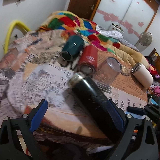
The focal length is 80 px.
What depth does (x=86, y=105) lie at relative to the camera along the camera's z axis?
0.152 meters

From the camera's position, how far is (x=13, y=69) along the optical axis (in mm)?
230

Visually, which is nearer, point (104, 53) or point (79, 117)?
point (79, 117)

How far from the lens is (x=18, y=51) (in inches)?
10.66

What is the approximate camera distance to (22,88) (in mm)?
180

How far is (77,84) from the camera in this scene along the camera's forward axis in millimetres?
157

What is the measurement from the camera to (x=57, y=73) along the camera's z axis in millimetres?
222

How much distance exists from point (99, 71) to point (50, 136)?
292mm

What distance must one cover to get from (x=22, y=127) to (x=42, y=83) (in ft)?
0.526

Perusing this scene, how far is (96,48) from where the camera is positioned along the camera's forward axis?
0.260 m

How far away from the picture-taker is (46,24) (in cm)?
52.9

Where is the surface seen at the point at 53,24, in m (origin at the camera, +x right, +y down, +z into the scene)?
(-0.221, -0.485, 0.499)

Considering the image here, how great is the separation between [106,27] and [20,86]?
2.192 m

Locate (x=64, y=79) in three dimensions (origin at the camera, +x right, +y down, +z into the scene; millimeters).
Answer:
(-45, -3, 219)

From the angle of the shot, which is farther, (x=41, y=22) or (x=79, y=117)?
(x=41, y=22)

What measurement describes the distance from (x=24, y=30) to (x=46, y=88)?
4.359 feet

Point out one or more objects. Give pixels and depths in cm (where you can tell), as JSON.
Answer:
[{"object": "white tumbler", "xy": [142, 75]}, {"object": "red cup", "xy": [89, 57], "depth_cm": 21.3}, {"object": "patchwork blanket", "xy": [89, 27], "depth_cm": 75.7}, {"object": "yellow tube", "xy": [11, 29]}, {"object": "newspaper-print sheet", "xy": [47, 78], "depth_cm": 20.4}, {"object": "clear plastic cup", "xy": [108, 71]}]

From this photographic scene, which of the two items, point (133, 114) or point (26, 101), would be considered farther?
point (26, 101)
